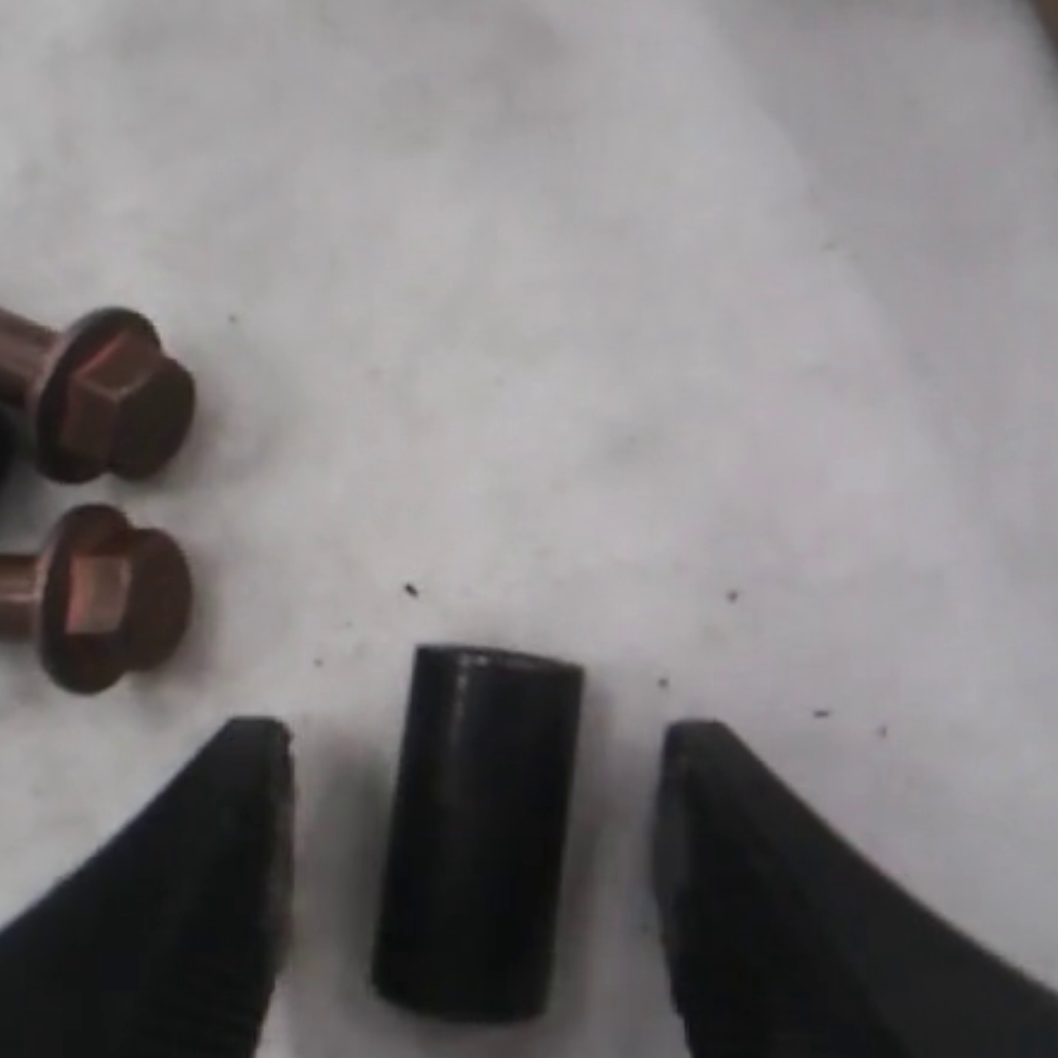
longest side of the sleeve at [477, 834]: 3.7 centimetres.
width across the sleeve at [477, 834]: 1.8 centimetres.
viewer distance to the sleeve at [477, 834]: 12.0 centimetres.
